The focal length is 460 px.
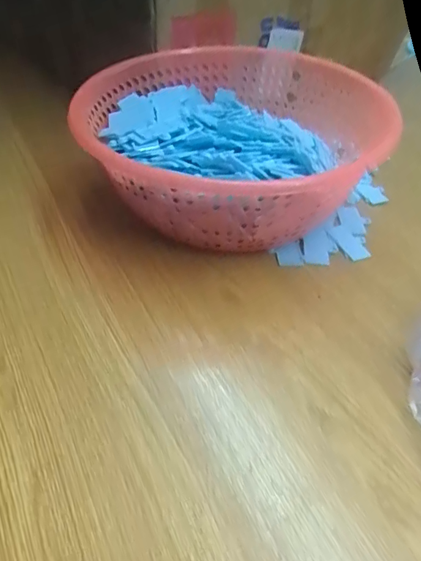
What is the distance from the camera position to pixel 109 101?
537mm

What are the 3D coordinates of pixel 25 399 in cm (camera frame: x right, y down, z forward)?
(-13.0, 8.4, 32.6)

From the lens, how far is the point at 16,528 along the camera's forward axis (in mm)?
266

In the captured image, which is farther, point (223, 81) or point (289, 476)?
point (223, 81)

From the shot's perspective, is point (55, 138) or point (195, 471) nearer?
point (195, 471)

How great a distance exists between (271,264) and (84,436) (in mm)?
249

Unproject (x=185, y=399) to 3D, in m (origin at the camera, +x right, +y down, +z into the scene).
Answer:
(-0.018, 0.087, 0.342)

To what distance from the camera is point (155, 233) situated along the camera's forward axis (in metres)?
0.475

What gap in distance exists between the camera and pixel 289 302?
17.14 inches

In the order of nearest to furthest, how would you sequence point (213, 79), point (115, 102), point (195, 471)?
point (195, 471)
point (115, 102)
point (213, 79)

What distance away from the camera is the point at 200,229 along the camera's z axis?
0.432 metres

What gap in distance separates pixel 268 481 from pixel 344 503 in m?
0.049

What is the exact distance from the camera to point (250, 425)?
0.330m

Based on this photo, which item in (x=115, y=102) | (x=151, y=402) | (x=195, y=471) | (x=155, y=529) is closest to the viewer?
(x=155, y=529)

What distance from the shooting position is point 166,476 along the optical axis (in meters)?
0.299

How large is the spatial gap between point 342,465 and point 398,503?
0.039 meters

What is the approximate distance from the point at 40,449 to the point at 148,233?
0.242 m

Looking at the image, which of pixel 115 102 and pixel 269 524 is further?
pixel 115 102

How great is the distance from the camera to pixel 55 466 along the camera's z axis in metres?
0.294

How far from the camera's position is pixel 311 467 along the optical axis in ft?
1.017

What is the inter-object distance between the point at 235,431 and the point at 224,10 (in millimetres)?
593

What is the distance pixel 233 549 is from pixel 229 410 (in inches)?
3.65

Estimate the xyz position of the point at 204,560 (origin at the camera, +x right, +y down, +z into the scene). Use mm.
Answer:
(-4, 160, 265)
